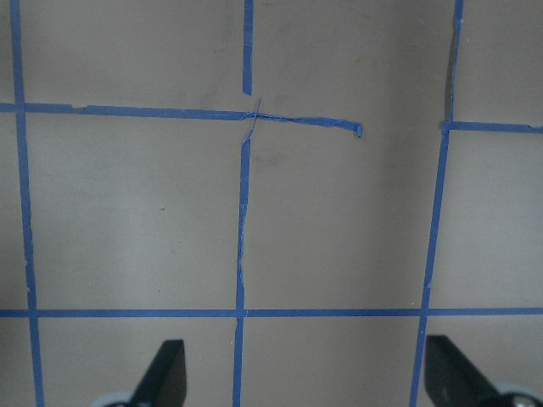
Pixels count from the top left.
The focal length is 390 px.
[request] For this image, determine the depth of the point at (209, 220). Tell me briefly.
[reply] Estimated at 18.3 inches.
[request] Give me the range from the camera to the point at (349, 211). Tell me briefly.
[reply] Depth: 18.8 inches.
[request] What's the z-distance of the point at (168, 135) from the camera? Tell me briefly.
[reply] It's roughly 17.4 inches from the lens.
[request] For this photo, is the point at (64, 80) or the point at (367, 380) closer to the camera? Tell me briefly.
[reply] The point at (64, 80) is closest.
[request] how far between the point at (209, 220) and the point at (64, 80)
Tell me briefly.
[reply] Roughly 8.6 inches.
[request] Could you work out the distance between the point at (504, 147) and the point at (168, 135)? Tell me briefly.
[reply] Roughly 15.8 inches.
